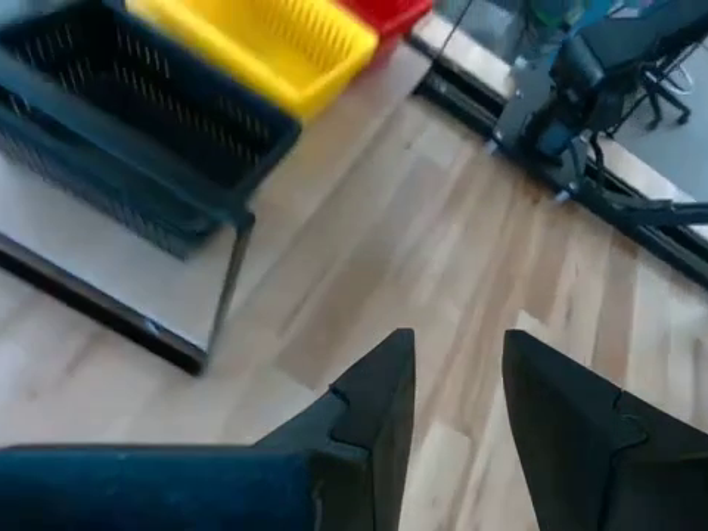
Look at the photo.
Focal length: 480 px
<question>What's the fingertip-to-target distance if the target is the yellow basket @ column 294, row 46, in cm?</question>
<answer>37.1 centimetres.</answer>
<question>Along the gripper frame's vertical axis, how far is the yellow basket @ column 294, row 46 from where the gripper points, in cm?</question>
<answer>Up: 9.5 centimetres.</answer>
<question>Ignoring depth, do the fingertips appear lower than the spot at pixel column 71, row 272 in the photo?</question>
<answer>Yes.</answer>
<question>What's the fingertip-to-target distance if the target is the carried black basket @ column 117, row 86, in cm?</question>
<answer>33.9 centimetres.</answer>
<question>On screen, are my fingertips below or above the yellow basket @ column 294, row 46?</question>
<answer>Below.</answer>
